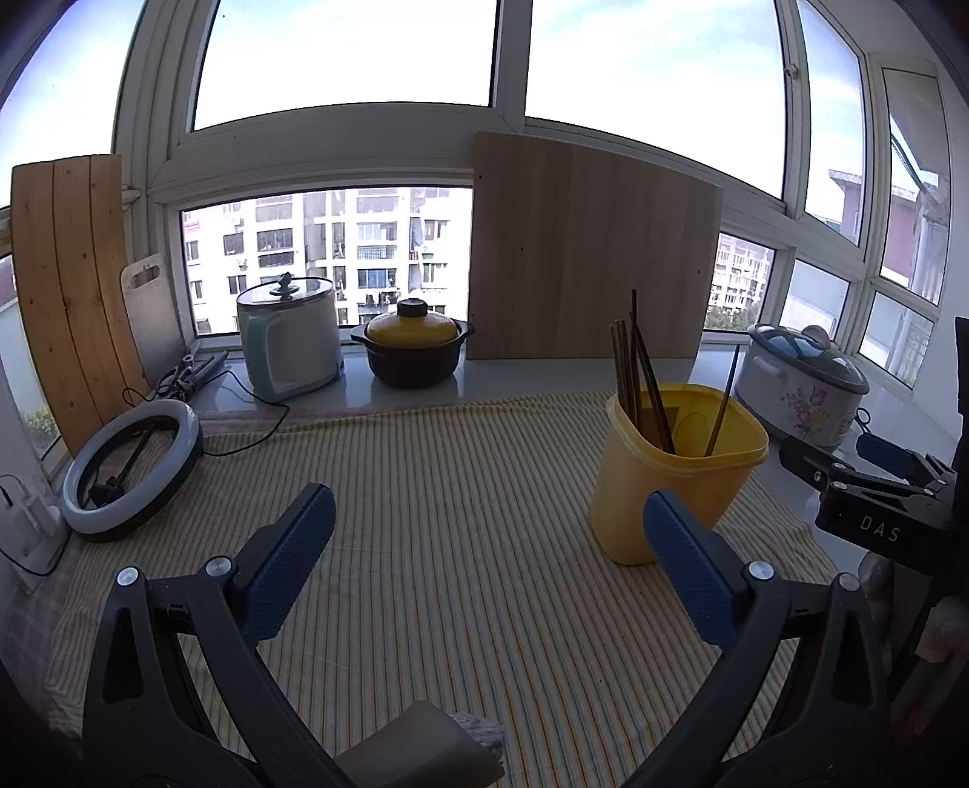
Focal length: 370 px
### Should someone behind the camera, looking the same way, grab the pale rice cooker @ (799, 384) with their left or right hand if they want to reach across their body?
Left

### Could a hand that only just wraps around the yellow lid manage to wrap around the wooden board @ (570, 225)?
No

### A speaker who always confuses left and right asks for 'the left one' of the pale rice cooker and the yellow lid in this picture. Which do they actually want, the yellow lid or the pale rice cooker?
The pale rice cooker

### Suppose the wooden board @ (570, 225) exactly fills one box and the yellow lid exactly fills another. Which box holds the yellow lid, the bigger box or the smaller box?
The smaller box

